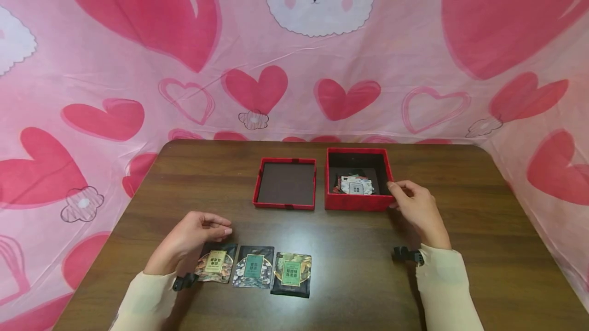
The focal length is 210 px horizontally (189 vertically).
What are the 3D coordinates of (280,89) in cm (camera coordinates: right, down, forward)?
(-3.5, -20.2, 51.6)

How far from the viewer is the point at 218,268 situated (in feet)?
1.502

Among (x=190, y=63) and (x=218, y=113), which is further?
(x=218, y=113)

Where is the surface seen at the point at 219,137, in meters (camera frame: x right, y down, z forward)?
(-0.249, -0.099, 0.699)

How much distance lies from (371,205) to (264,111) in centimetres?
38.2

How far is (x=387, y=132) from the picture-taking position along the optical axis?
622 mm

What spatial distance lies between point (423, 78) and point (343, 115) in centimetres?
19.5

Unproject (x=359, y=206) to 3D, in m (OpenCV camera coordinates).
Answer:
(0.152, 0.109, 0.502)

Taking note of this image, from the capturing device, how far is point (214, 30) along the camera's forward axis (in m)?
0.409

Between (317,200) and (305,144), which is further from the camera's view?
(305,144)

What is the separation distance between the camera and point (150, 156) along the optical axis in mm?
664

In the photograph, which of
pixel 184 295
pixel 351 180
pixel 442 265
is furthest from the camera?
pixel 351 180

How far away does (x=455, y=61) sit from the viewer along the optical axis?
42.6 centimetres

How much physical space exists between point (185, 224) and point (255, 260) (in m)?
0.172

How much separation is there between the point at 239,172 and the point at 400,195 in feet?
1.398

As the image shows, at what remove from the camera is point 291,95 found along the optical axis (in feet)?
1.741

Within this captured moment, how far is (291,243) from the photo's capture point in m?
0.489

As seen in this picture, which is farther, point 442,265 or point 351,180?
point 351,180

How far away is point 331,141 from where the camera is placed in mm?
678

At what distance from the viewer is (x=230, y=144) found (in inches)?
27.88

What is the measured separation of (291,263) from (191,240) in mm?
213

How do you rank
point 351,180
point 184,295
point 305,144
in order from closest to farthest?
point 184,295 → point 351,180 → point 305,144

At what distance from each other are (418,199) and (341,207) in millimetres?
167
